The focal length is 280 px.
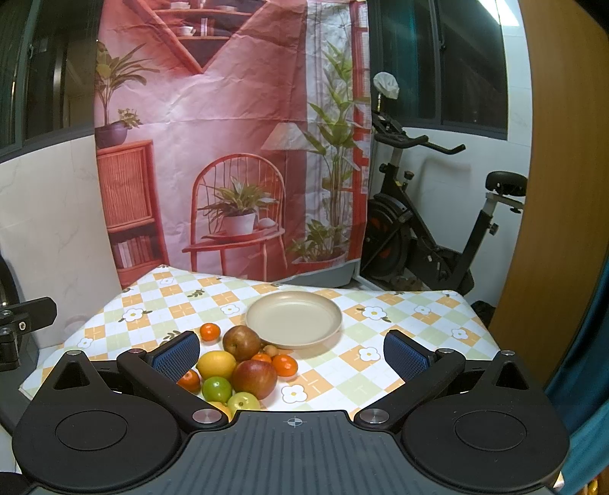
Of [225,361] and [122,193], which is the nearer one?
[225,361]

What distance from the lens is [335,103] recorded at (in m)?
1.18

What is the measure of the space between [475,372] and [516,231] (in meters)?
1.50

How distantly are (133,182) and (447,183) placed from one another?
1.56m

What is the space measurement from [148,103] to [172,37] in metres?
0.28

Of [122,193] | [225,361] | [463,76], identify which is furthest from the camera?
[463,76]

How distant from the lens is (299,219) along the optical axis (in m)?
1.32

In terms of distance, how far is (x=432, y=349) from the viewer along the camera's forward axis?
49.3cm

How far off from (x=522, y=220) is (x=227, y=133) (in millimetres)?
1080

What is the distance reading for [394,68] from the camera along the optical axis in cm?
161.9

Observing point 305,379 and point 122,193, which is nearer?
point 305,379

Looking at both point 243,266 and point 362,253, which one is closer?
point 243,266

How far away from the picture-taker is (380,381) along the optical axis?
434 mm

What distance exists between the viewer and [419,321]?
0.58m

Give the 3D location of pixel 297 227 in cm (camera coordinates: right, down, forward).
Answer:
(3.2, -18.2, 133.1)

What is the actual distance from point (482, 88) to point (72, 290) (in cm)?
244.1

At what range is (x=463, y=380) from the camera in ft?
0.25

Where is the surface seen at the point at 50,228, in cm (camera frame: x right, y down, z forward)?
(-112.4, -18.0, 96.9)

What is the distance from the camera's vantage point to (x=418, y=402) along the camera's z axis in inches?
2.42

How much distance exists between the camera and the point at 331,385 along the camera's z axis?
0.44 meters

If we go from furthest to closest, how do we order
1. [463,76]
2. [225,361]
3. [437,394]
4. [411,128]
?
1. [411,128]
2. [463,76]
3. [225,361]
4. [437,394]

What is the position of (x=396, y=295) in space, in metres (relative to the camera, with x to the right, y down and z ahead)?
(0.275, 0.074, 0.703)

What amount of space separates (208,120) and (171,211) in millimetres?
374
